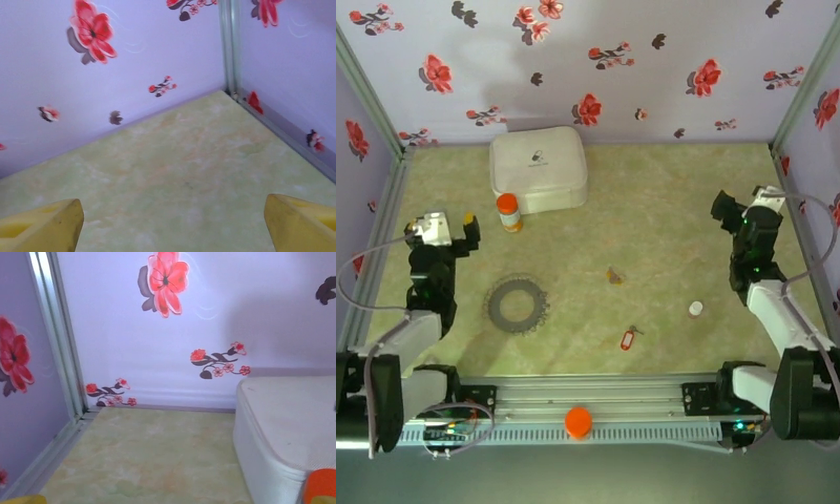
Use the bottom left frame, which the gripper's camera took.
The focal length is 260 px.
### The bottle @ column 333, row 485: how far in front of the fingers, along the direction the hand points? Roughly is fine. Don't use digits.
eight centimetres

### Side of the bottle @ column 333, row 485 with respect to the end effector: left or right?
right

